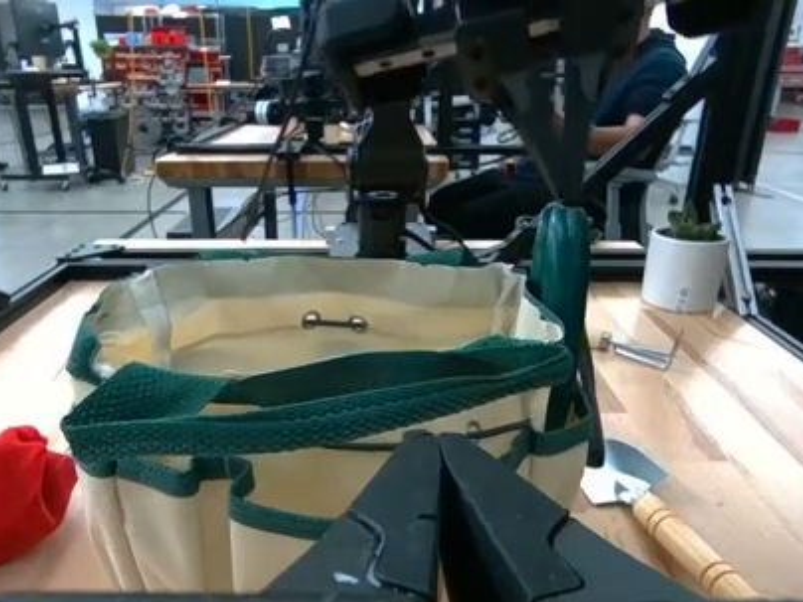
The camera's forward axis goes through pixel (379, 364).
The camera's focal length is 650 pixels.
so where's the wooden-handled trowel relative to the camera? x, y, z please, in millimeters, axes x forward, y left, z up.
(394, -150, -72)

How far is the wooden tool handle from the fingertips along the camera's axes (x forward, y left, z up)? Express x, y, z in millimeters as the signed offset from the fingertips to it.
(177, -145, -80)

